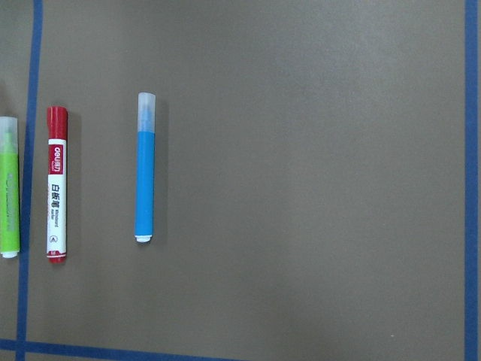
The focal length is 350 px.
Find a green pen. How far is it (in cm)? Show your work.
Position in the image: (9, 135)
Edge pixels: (9, 117), (9, 257)
Size in pixels = 257 - 117 = 140 px
Actual size ~ 13.2 cm
Depth = focal length * actual size / size in pixels = 350 * 13.2 / 140 = 33.0 cm
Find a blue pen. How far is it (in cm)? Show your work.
Position in the image: (146, 120)
Edge pixels: (143, 241), (146, 93)
Size in pixels = sqrt((146 - 143)**2 + (241 - 93)**2) = 148 px
Actual size ~ 13.4 cm
Depth = focal length * actual size / size in pixels = 350 * 13.4 / 148 = 31.7 cm
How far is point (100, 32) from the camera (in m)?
0.335
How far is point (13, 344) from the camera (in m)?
0.327
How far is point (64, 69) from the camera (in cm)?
33.8
